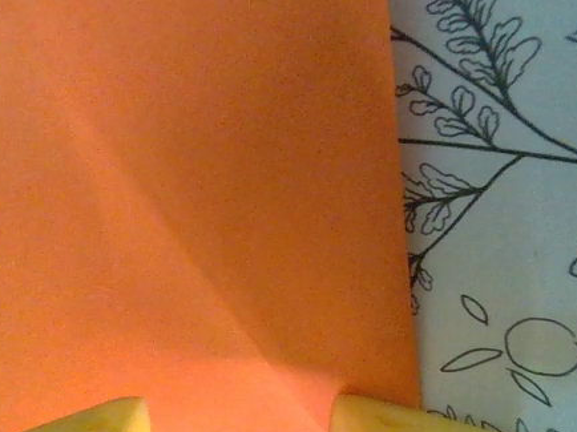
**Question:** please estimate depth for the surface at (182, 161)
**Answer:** approx. 9.0 centimetres

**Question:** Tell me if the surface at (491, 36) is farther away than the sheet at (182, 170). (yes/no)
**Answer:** no

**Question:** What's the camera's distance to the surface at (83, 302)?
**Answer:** approx. 11.4 centimetres

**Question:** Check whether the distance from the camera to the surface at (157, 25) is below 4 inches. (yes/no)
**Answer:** yes

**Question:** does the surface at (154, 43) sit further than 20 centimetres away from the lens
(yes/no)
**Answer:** no

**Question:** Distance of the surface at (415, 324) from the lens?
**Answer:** approx. 8.1 centimetres

